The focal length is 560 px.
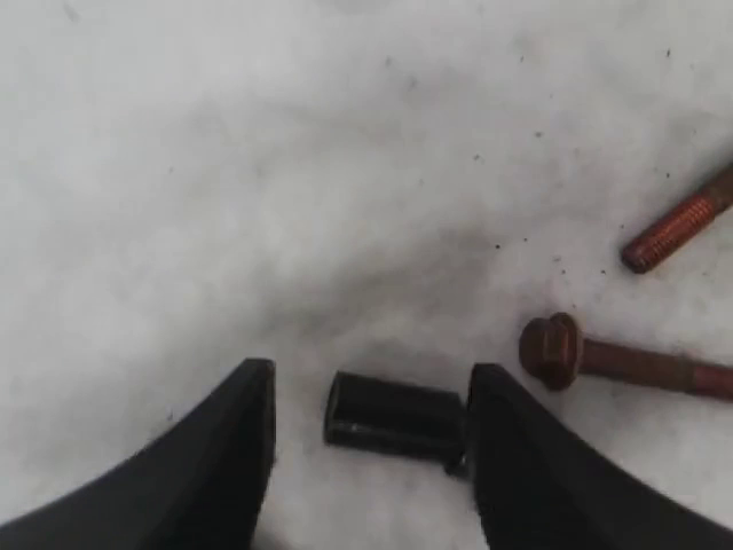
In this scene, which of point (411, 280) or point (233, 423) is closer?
point (233, 423)

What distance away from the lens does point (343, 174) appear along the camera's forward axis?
0.16 m

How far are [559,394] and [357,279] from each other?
0.07 meters

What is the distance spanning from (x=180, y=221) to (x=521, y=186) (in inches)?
3.74

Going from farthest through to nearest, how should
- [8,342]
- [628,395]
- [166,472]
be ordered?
1. [628,395]
2. [8,342]
3. [166,472]

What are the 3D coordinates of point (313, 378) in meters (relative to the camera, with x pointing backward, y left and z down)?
(-0.153, 0.015, 0.035)

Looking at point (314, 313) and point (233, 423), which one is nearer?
point (233, 423)

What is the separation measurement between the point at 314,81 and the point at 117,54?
51 millimetres

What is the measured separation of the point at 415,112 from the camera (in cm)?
15.9

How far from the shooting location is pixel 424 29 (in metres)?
0.16

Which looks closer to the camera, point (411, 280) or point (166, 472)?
point (166, 472)

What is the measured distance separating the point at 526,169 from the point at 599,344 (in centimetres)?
5.3

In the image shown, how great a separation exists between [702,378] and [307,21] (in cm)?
14.8

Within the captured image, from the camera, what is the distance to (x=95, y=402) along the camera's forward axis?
0.478ft

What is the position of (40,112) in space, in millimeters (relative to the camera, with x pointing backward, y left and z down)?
(-147, 84, -35)

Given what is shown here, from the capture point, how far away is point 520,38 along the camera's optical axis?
163 millimetres

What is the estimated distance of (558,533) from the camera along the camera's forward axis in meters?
0.07

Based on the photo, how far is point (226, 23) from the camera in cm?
15.3

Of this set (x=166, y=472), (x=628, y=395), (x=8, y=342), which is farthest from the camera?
(x=628, y=395)

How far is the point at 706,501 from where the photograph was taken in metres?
0.17

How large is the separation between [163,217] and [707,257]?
0.16m

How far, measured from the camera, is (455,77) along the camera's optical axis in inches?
6.32

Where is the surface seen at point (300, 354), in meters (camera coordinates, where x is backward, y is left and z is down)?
(-0.153, 0.018, 0.028)
